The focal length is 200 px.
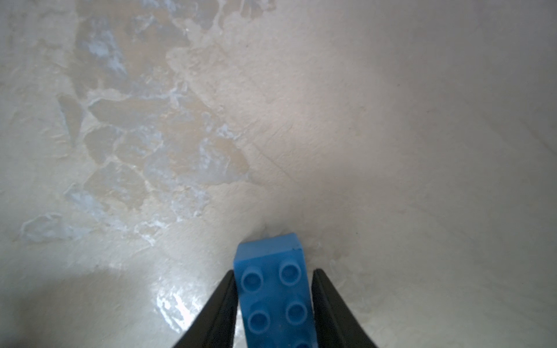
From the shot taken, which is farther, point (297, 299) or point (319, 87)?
point (319, 87)

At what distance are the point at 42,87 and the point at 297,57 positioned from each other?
0.427 ft

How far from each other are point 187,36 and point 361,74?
9.6 cm

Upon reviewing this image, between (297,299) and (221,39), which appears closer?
(297,299)

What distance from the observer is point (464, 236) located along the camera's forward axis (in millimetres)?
115

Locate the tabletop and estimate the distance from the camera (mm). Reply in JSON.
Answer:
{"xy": [391, 136], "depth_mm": 111}

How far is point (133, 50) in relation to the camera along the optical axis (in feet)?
0.33

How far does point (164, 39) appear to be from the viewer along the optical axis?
102 mm

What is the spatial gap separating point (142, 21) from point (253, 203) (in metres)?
0.10

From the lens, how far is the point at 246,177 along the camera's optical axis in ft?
0.35

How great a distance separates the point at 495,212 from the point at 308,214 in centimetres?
11.3

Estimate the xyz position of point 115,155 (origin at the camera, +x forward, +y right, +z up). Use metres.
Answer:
(0.101, -0.082, 0.008)

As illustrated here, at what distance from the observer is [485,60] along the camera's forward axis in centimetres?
11.4

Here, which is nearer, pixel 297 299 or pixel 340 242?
pixel 297 299

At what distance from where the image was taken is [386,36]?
11.0 centimetres

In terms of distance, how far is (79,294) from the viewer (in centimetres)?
10.1

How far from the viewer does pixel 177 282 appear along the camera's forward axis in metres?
0.10

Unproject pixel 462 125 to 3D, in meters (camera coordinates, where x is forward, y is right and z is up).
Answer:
(0.114, 0.109, 0.025)

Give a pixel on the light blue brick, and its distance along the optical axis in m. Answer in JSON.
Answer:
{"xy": [271, 292], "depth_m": 0.083}
